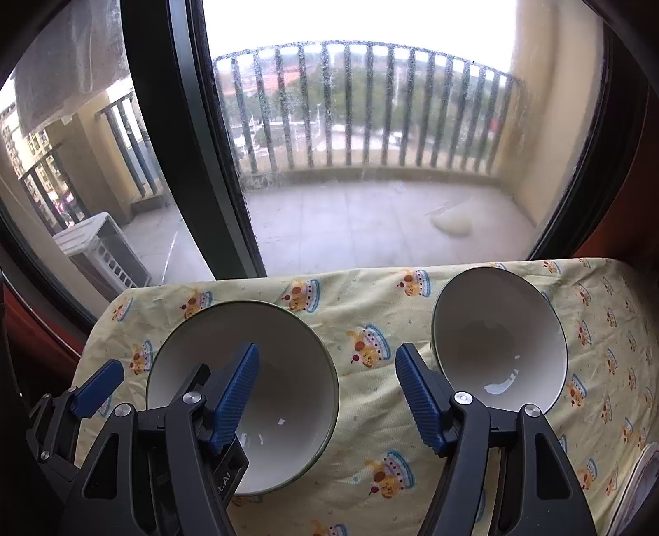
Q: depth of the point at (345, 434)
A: 170 mm
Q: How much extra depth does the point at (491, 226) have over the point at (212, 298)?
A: 229 mm
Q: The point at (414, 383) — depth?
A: 90 mm
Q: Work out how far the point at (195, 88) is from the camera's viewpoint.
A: 211 mm
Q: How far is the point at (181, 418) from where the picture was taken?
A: 62 mm
